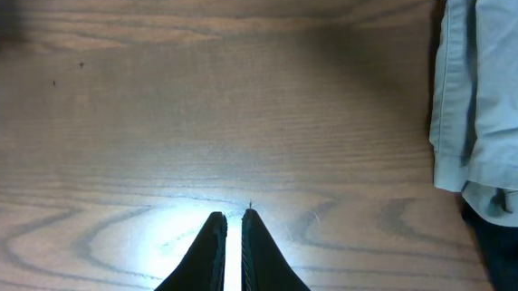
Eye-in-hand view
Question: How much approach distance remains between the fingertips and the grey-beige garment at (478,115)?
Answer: Approx. 16.4 cm

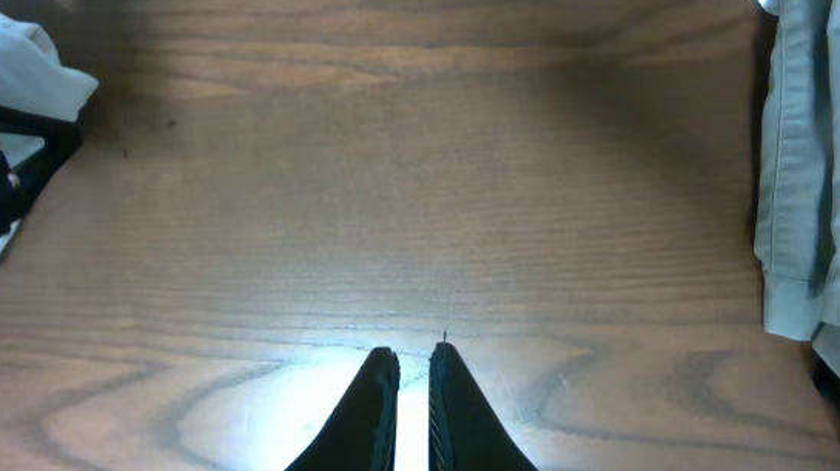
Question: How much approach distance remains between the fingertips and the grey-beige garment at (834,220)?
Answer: Approx. 15.8 cm

